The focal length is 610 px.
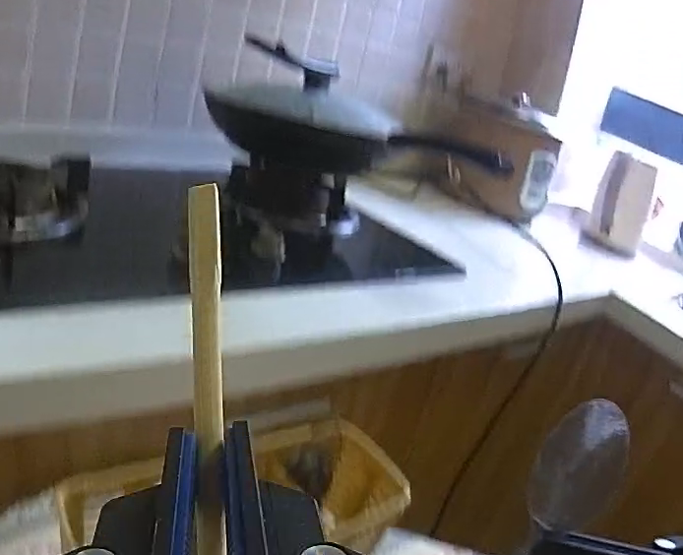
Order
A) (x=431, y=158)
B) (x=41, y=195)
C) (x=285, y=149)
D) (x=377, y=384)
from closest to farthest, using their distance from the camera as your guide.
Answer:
(x=41, y=195), (x=377, y=384), (x=285, y=149), (x=431, y=158)

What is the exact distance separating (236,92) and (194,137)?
29.2 cm

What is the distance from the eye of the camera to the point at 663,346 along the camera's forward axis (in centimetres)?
96.3

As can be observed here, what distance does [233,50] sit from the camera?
1.016 meters

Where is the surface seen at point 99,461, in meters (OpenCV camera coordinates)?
(-0.203, 0.159, 0.473)

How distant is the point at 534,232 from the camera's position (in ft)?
4.097

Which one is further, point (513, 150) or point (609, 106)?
point (609, 106)

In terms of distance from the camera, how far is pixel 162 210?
0.741 meters

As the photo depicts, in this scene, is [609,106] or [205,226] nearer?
[205,226]

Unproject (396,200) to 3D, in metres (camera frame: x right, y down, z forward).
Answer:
(0.105, -0.144, 1.131)

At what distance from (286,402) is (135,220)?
28.6cm

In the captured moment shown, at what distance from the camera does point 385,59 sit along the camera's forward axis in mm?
1257

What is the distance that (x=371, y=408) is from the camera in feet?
2.312

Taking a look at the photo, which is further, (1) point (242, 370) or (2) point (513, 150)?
(2) point (513, 150)

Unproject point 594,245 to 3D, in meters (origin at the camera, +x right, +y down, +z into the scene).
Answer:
(0.615, -0.079, 1.368)

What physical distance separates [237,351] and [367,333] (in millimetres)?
152

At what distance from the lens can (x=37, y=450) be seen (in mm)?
425

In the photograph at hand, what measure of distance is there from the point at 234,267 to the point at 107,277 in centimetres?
15.0

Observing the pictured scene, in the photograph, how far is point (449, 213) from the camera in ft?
3.838

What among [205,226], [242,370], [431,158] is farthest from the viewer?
[431,158]

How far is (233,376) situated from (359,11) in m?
0.918

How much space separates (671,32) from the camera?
1426mm

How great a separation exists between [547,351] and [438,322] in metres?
0.423
